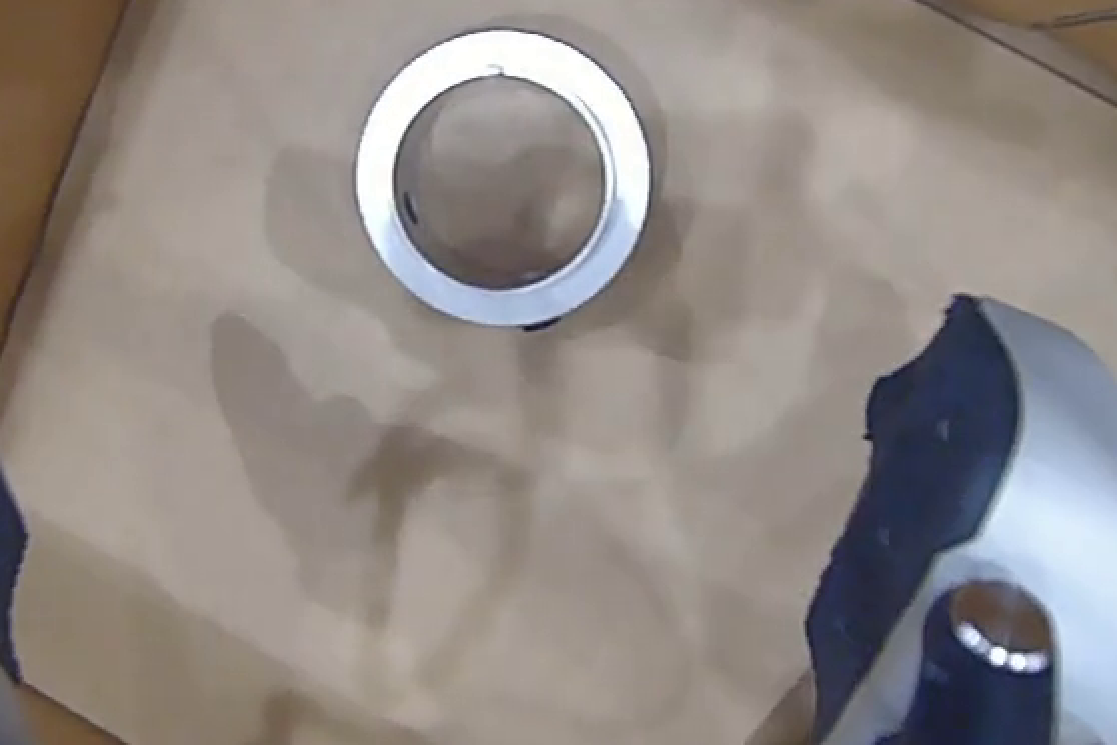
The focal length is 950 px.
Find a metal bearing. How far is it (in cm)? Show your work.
Pixel: (517, 55)
Opposite edges: (399, 73), (607, 281)
Apparent size = √((607 - 399)² + (281 - 73)²) = 294 px
Real size ≈ 4.9 cm
Depth = focal length × real size / apparent size = 950 × 4.9 / 294 = 15.8 cm
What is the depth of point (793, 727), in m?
0.185
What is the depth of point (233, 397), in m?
0.192
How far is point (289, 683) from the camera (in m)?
0.207
